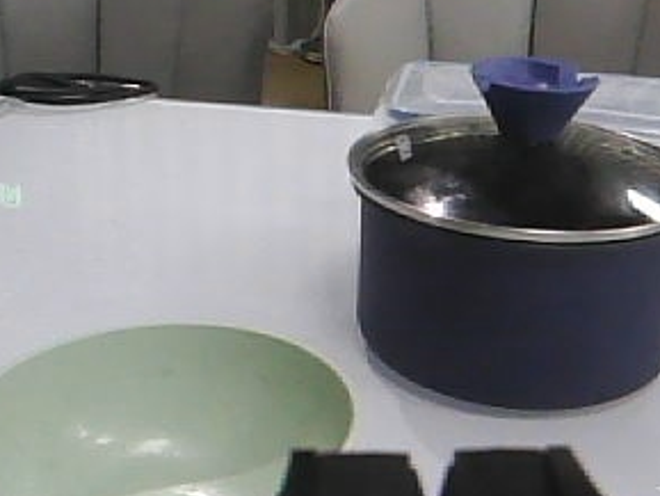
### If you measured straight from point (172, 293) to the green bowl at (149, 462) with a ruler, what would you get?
16.9 cm

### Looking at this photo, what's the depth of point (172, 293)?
61.2 cm

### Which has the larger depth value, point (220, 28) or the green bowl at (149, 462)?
point (220, 28)

